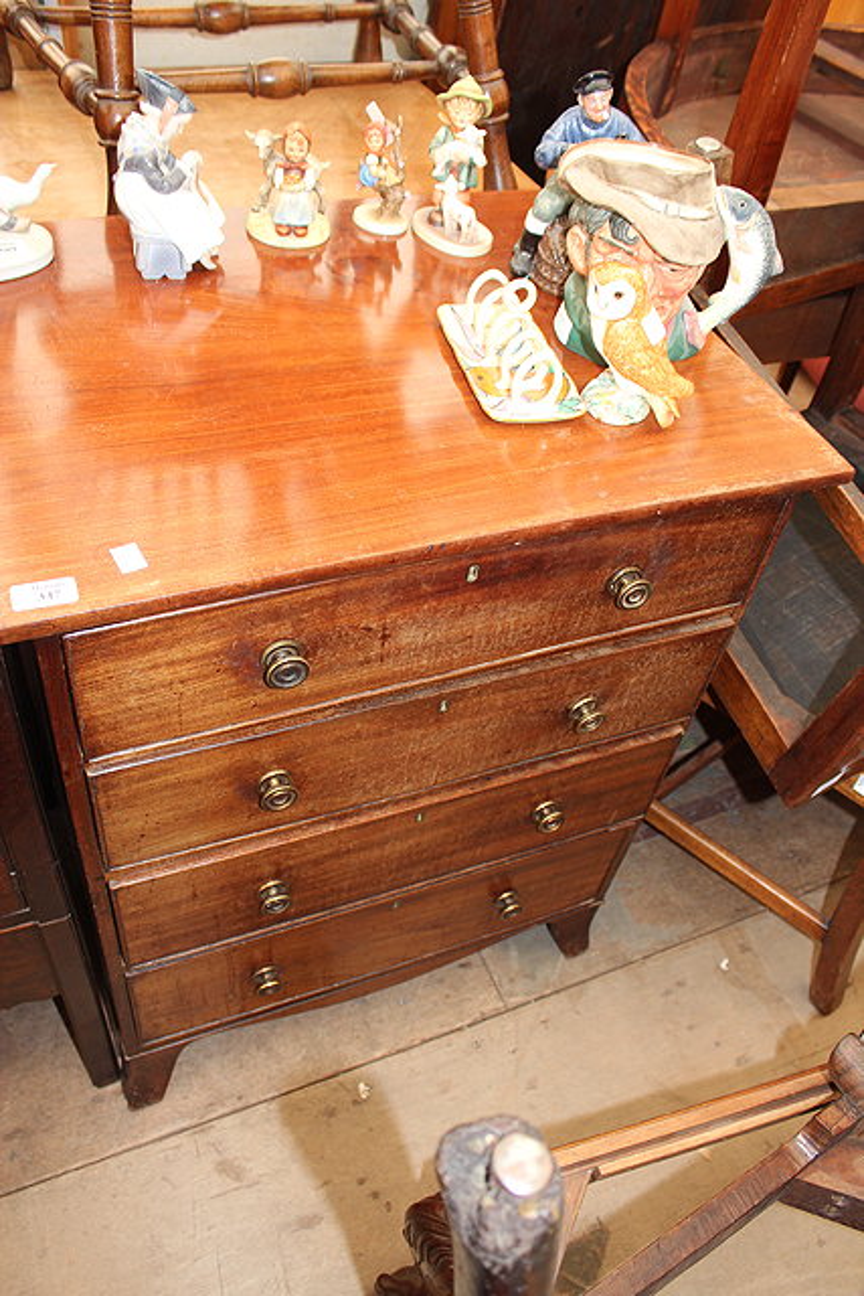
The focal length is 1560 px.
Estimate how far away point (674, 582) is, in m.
1.445
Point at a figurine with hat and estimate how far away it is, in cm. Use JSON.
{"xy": [164, 187], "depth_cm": 137.0}
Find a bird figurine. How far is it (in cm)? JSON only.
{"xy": [634, 339], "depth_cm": 133.8}
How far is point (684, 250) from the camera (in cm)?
130.4
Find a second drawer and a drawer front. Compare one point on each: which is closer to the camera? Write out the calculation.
Second drawer: at (395, 746), depth: about 146.7 cm
Drawer front: at (399, 626), depth: about 133.3 cm
Compare the depths: 133.3 < 146.7
Closer to the camera: drawer front
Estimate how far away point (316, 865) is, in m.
1.572
